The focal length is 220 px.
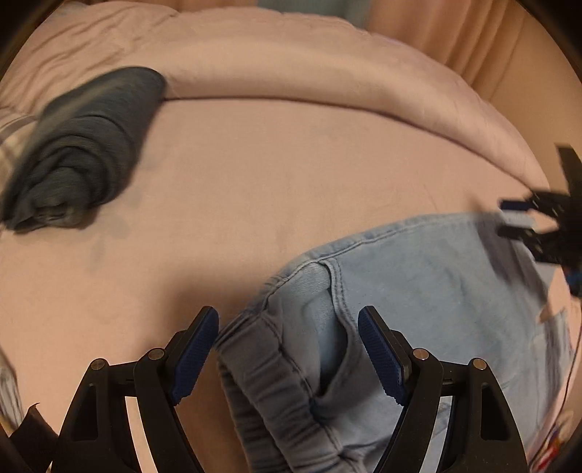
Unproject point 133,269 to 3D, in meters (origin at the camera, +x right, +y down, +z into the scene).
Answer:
(-0.105, 0.016, 0.124)

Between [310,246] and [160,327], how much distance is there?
0.370 feet

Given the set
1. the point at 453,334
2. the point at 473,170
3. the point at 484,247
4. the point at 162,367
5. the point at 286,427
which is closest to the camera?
the point at 162,367

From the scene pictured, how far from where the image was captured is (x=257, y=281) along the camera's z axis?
0.139m

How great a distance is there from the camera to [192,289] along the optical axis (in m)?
0.128

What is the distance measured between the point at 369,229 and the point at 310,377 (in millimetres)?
120

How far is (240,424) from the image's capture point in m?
0.094

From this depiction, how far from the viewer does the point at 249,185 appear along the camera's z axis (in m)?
0.175

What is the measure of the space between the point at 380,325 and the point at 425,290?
0.094 metres

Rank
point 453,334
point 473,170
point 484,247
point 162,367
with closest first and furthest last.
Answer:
point 162,367
point 453,334
point 484,247
point 473,170

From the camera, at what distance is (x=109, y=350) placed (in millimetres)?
94

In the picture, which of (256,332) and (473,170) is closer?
(256,332)

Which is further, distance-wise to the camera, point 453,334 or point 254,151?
point 254,151

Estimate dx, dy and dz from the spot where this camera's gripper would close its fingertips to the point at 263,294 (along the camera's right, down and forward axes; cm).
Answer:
(-1.6, -0.5, 0.3)

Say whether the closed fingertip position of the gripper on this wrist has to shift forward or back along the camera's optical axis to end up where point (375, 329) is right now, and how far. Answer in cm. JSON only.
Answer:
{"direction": "back", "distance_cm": 4.1}

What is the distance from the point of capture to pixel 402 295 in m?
0.152

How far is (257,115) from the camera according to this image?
0.751ft

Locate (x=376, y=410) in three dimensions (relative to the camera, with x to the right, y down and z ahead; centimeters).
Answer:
(5.5, 10.5, 10.8)

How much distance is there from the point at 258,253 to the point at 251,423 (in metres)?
0.107

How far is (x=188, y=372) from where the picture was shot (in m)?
0.069

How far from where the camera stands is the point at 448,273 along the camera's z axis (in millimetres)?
168

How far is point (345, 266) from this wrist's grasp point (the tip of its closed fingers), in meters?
0.049

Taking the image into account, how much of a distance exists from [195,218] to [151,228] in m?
0.035

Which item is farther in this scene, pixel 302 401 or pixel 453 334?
pixel 453 334

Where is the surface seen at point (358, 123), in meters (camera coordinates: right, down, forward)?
(0.090, -0.161, 0.256)

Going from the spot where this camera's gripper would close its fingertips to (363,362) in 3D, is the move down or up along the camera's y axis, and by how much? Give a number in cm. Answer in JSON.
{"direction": "down", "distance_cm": 3.8}

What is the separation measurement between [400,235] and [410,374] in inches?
5.34
